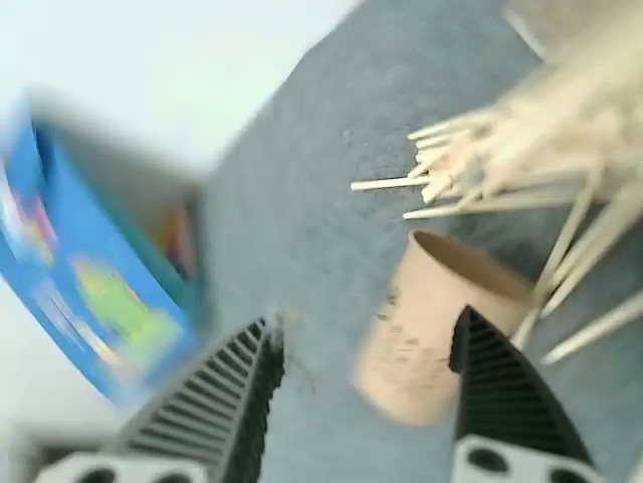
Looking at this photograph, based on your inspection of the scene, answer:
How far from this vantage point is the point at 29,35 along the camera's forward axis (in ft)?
1.318

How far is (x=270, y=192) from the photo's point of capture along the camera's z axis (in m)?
0.458

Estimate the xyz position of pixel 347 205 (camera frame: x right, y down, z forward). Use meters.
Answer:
(0.023, -0.030, 0.373)

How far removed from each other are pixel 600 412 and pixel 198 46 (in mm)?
436

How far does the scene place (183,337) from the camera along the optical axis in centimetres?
46.0

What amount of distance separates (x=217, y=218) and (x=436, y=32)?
30.0 cm

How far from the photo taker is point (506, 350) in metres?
0.106

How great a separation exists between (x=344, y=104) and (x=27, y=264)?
0.384 meters

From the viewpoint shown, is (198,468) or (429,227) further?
(429,227)

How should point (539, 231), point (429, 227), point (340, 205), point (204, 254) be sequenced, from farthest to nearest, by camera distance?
point (204, 254)
point (340, 205)
point (429, 227)
point (539, 231)

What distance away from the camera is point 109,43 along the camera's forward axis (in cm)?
42.4

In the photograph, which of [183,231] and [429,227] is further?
[183,231]

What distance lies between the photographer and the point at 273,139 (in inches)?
18.86

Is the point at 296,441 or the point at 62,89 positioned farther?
the point at 62,89

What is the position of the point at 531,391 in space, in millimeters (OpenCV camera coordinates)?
(43, 30, 92)

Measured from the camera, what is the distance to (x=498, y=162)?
0.276 metres

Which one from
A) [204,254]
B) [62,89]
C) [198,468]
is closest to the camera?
[198,468]

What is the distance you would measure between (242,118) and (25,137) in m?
0.219

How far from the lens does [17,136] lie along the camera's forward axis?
0.459 meters

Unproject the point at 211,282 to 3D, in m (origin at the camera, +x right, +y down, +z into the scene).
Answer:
(-0.119, 0.044, 0.498)

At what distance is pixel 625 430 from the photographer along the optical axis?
20.6cm

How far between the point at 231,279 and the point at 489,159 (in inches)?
11.28
